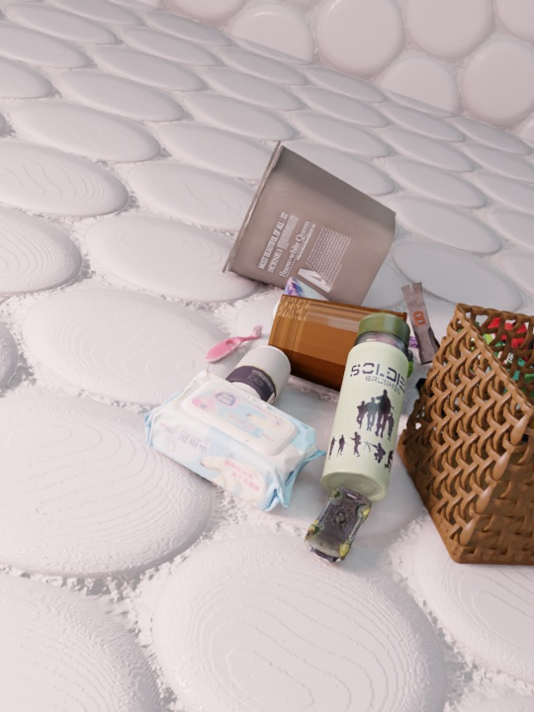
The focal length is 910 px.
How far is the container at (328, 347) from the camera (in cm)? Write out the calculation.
Edge pixels: (273, 316), (354, 344)
Physical span parallel to the image plane ~ 11.5 cm
Span in the image = sqrt((354 - 273)**2 + (344 - 316)**2) = 86 px
Depth = focal length * physical span / span in the image = 910 * 11.5 / 86 = 121.7 cm
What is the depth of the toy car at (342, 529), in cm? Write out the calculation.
Edge pixels: (354, 491), (320, 556)
Physical span parallel to the image plane ~ 7.8 cm
Span in the image = sqrt((354 - 320)**2 + (556 - 491)**2) = 73 px
Depth = focal length * physical span / span in the image = 910 * 7.8 / 73 = 97.2 cm
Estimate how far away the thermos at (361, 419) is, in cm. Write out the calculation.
Edge pixels: (388, 313), (352, 491)
Physical span parallel to the image plane ~ 21.5 cm
Span in the image = sqrt((388 - 352)**2 + (491 - 313)**2) = 182 px
Depth = focal length * physical span / span in the image = 910 * 21.5 / 182 = 107.5 cm
